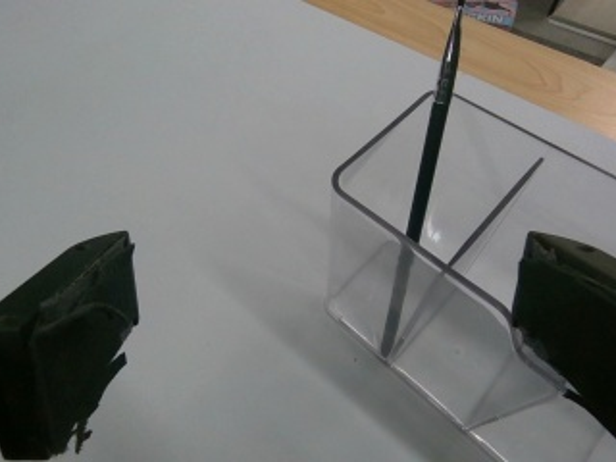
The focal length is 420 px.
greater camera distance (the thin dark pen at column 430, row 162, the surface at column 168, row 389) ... the surface at column 168, row 389
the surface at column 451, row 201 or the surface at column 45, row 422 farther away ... the surface at column 451, row 201
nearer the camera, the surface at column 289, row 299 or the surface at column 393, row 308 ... the surface at column 393, row 308
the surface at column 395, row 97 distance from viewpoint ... 300mm
